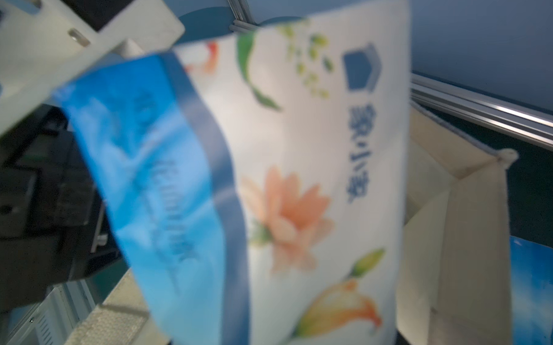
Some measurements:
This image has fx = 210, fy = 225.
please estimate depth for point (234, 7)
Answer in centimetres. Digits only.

53.9

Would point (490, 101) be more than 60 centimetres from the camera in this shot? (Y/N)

N

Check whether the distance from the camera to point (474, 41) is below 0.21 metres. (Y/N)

N

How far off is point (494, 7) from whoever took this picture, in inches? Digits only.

10.8

